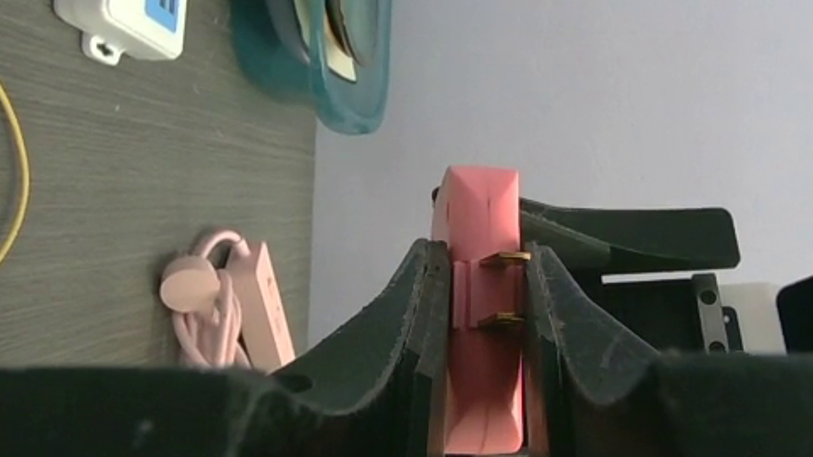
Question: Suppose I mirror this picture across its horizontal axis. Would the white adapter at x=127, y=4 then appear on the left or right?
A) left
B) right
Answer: A

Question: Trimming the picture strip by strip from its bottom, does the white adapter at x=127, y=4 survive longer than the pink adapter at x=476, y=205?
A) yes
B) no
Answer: A

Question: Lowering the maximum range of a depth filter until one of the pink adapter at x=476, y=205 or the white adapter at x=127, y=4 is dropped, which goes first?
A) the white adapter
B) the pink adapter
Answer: A

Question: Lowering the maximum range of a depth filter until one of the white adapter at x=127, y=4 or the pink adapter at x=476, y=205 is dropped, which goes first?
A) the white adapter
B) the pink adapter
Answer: A

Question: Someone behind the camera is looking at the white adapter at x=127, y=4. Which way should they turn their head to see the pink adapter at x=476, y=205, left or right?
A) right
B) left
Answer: A

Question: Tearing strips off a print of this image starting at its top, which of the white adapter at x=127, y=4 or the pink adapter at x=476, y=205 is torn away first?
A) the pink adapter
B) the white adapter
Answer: B

